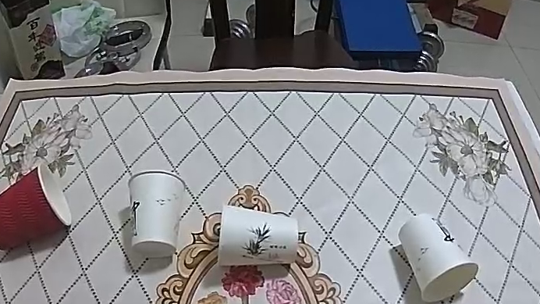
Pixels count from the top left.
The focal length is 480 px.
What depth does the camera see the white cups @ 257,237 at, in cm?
About 53.7 cm
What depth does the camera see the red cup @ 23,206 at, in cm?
About 51.8 cm
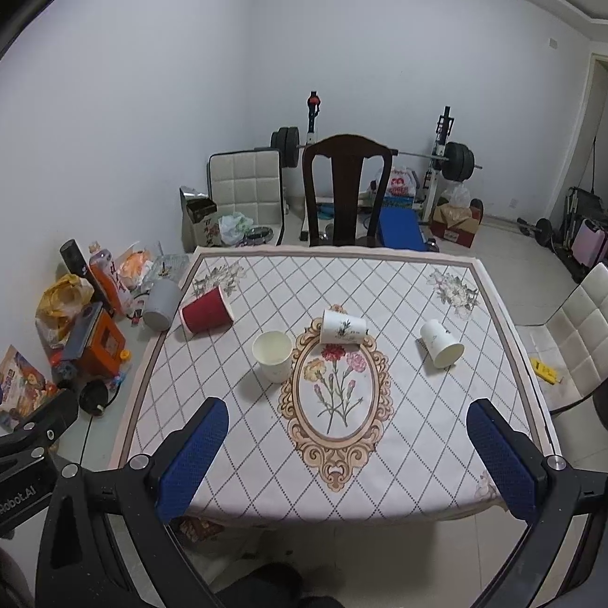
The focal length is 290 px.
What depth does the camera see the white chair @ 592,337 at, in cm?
About 84.5 cm
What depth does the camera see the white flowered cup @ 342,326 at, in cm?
About 58.6 cm
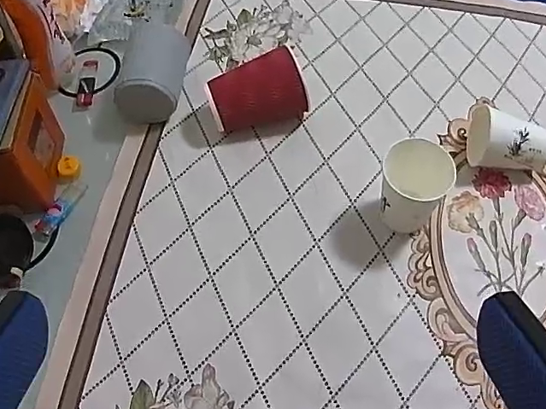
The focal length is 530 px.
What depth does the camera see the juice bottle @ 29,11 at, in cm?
About 60.5 cm
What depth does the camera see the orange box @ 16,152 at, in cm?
About 51.1 cm
